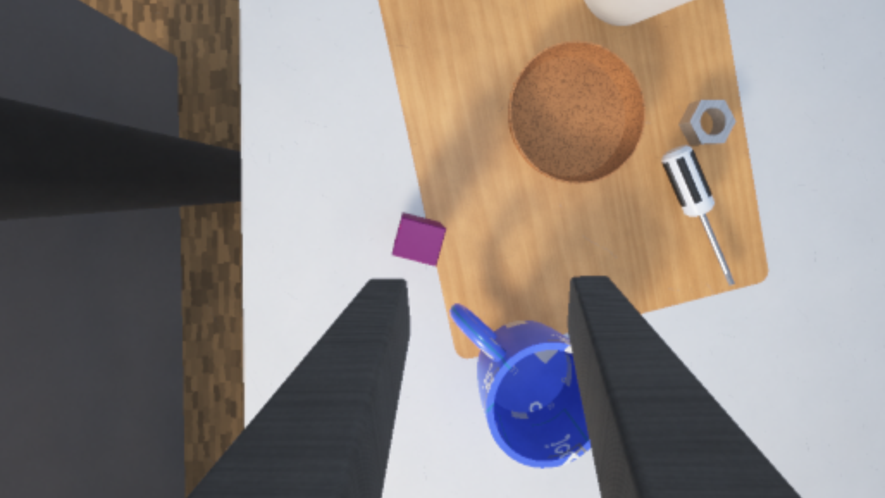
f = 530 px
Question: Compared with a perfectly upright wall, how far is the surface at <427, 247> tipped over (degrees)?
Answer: approximately 90°

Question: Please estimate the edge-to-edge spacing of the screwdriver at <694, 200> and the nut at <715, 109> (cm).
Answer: approximately 0.6 centimeters

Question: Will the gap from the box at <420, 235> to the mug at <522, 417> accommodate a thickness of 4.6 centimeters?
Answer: nope

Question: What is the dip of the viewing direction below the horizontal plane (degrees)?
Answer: approximately 82°

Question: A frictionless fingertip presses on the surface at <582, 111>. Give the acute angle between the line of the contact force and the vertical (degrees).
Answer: approximately 0°

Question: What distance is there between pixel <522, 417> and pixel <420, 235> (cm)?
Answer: approximately 16.3 centimeters

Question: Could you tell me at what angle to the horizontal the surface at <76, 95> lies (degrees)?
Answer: approximately 90°

